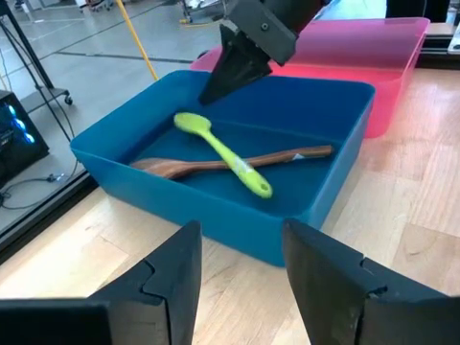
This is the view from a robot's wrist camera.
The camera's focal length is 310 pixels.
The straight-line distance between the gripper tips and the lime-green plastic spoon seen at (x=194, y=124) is 29.2 cm.
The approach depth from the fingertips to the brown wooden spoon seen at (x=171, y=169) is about 21.4 cm.
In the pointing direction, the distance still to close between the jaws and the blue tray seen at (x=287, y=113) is 25.9 cm.
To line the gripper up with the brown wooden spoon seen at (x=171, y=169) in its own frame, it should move 5.2 cm to the left and 5.0 cm down.
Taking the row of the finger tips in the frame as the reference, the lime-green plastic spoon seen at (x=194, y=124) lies above it.
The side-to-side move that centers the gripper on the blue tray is 7.7 cm to the right.
